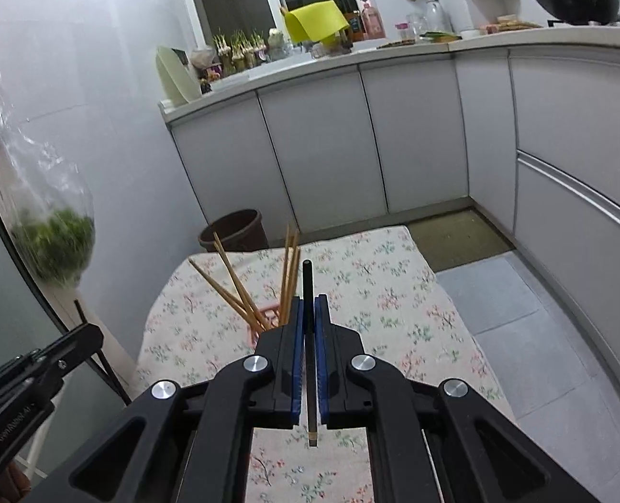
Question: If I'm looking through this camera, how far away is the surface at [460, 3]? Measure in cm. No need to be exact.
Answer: About 94 cm from the camera.

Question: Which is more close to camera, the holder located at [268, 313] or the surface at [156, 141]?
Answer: Looks like the holder located at [268, 313].

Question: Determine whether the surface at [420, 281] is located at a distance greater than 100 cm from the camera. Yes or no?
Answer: No

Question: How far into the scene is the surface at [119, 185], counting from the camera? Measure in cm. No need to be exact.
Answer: The depth is 74 cm.

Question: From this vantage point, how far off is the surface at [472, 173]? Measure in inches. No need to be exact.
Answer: Roughly 44 in from the viewpoint.

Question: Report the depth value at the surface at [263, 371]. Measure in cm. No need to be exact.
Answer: Looks like 8 cm.

